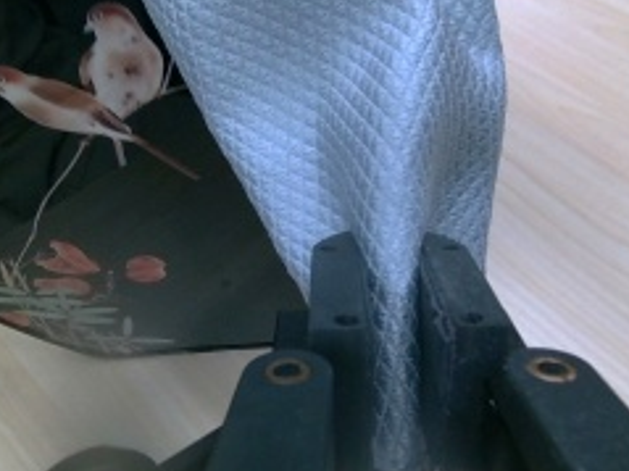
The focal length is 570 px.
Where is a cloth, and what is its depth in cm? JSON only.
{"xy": [327, 27], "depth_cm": 10.3}
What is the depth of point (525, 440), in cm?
6.4
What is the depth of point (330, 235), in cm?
10.9
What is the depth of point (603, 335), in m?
0.281
